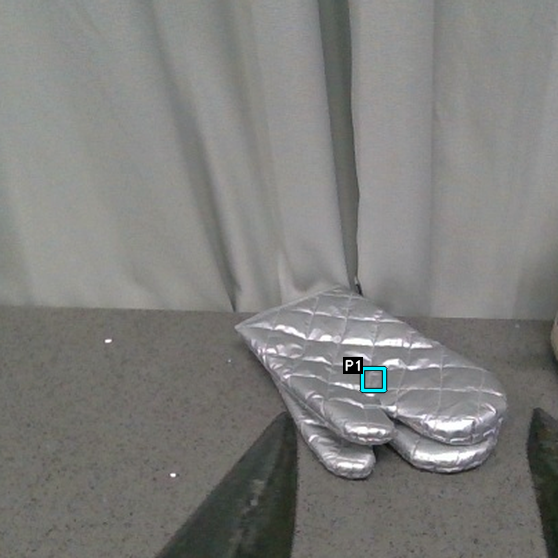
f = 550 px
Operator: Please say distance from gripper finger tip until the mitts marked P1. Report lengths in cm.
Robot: 43.0
